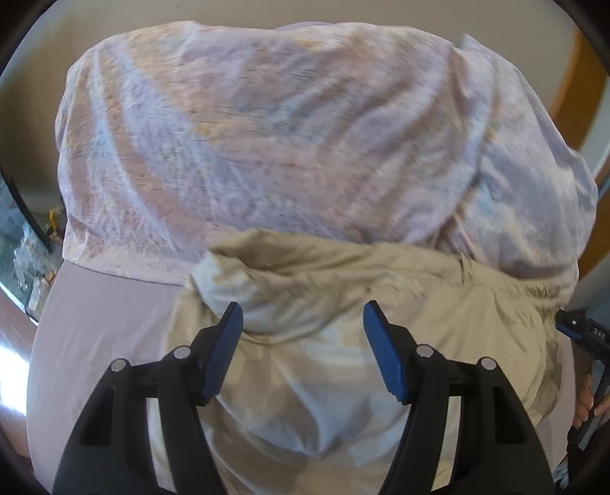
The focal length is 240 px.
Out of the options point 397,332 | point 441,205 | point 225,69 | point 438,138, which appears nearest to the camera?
point 397,332

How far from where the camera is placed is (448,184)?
0.230 metres

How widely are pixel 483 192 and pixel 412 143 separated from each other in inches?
5.46

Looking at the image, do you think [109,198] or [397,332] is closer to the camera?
[397,332]

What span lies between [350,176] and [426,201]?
100mm

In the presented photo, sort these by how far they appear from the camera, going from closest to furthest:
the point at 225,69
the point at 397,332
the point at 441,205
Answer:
the point at 397,332 → the point at 225,69 → the point at 441,205

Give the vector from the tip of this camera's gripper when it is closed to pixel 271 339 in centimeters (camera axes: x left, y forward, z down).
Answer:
(2.8, 6.2, 4.5)

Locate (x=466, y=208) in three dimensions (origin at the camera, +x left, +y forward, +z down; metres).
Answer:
(-0.213, 0.252, -0.053)

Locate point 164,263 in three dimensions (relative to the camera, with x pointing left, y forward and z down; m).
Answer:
(0.175, 0.258, 0.019)

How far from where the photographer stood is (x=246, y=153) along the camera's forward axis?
0.593 feet

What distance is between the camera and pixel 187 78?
14.7 centimetres

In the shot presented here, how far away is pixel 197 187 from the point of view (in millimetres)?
205

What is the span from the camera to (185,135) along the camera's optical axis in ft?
0.553

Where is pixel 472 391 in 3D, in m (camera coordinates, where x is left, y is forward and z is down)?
(-0.058, 0.053, 0.049)

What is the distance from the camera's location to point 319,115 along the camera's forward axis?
0.179 metres

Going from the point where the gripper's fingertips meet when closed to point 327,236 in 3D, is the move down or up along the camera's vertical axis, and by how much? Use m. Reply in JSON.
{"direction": "up", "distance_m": 0.047}

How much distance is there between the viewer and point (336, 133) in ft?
0.621

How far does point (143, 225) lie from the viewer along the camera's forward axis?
0.227 meters

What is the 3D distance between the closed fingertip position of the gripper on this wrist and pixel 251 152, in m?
0.133

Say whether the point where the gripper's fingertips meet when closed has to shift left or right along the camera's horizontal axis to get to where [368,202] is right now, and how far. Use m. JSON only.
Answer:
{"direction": "right", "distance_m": 0.064}

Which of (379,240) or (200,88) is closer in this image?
(200,88)

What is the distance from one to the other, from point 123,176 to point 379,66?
0.281 metres

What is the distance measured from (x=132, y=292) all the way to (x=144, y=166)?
157 mm

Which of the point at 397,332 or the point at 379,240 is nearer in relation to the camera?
the point at 397,332

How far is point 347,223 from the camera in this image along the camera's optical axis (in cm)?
22.3

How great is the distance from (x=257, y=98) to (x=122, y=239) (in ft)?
0.790

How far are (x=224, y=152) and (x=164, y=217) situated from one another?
0.104 meters
